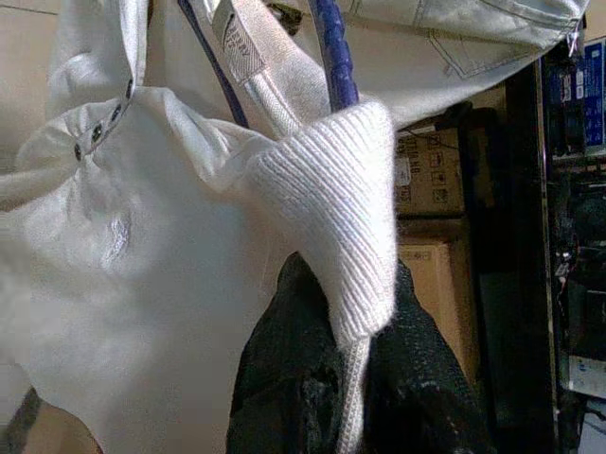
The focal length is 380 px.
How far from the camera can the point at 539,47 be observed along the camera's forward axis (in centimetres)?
45.6

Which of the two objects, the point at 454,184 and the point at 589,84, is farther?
the point at 454,184

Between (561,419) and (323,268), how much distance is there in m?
1.139

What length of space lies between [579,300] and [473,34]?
68.8cm

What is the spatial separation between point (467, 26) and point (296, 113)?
17.85 inches

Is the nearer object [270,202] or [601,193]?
[270,202]

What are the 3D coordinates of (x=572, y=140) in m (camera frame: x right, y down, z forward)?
(0.668, -0.206, 0.936)

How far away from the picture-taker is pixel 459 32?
466 millimetres

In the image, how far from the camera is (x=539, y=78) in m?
0.794

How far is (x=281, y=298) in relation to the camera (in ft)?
0.216

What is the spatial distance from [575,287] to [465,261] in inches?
13.23

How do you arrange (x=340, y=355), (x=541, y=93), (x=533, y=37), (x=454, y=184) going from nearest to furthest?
(x=340, y=355) → (x=533, y=37) → (x=541, y=93) → (x=454, y=184)

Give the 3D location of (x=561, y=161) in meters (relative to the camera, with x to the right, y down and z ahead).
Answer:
(0.605, -0.145, 0.880)

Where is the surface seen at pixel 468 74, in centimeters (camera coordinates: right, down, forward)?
(22.2, -20.0, 50.7)

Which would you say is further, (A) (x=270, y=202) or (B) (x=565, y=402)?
(B) (x=565, y=402)

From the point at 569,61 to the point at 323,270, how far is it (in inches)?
44.07

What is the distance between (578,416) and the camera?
0.978 metres

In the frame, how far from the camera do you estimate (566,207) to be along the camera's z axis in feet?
2.948

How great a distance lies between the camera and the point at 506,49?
1.526ft

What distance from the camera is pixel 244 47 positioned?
0.388ft

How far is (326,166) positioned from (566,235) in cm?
103.2

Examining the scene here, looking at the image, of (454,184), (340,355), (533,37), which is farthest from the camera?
(454,184)

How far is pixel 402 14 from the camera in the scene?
47.2 centimetres
